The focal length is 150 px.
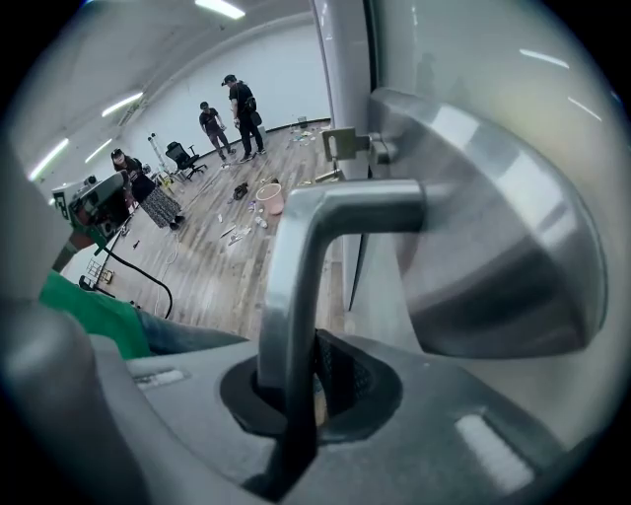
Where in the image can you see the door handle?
(296,266)

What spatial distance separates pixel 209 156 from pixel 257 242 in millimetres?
4833

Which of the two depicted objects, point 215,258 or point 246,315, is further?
point 215,258

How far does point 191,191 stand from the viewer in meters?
2.562

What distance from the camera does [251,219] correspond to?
1.611 metres

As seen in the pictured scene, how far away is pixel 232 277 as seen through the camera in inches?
49.20

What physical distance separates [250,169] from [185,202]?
1.548m

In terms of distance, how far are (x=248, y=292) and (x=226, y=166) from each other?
3.120m

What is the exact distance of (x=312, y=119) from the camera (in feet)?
10.410

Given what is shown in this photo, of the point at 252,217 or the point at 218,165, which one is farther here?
the point at 218,165

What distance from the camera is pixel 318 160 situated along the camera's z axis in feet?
6.661

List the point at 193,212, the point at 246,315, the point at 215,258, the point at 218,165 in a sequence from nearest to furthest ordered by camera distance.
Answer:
the point at 246,315 → the point at 215,258 → the point at 193,212 → the point at 218,165

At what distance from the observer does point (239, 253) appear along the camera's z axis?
1382mm

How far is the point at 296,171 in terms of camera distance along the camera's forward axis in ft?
6.468

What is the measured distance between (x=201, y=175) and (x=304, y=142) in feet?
8.808

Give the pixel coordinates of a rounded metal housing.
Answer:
(494, 247)

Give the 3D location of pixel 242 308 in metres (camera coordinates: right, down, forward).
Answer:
(-0.608, 0.457, 1.079)

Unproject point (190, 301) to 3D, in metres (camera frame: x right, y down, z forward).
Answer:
(-1.261, 0.496, 1.173)

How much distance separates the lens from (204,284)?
49.53 inches
